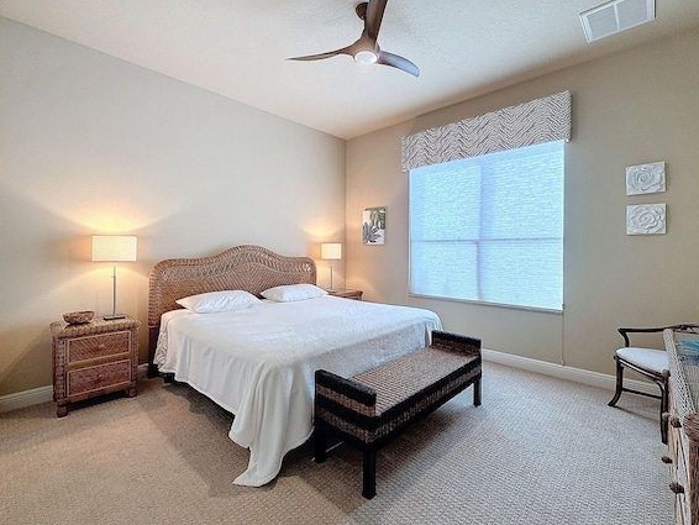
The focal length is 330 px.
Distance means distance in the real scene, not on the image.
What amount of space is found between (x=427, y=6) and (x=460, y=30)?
39cm

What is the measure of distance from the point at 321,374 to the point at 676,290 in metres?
2.94

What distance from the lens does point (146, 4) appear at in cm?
238

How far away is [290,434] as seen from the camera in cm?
189

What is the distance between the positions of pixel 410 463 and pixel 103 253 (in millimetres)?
2840

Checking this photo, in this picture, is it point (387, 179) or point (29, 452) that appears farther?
point (387, 179)

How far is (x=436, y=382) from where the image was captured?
6.97 ft

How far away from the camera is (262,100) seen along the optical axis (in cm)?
390

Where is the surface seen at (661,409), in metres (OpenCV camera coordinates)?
(2.24, 1.05, 2.26)

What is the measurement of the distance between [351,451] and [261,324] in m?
1.17

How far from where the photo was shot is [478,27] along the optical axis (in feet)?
8.06

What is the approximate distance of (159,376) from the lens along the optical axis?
11.0 feet

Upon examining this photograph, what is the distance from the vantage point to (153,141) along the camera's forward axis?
3376mm

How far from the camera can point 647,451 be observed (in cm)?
199

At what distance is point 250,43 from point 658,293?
4.08 m

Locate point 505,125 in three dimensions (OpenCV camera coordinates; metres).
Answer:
(1.69, -1.48, 3.38)

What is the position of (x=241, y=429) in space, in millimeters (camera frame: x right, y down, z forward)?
(-601, 934, 1899)

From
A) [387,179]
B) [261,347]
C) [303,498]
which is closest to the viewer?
[303,498]

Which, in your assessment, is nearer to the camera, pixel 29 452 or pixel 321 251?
pixel 29 452

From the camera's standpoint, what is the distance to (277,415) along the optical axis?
5.97 feet

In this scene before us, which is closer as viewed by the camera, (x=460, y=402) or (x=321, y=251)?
(x=460, y=402)

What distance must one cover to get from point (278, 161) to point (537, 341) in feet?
12.4

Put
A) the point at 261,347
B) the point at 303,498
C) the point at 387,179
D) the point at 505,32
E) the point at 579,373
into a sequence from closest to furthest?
the point at 303,498 < the point at 261,347 < the point at 505,32 < the point at 579,373 < the point at 387,179
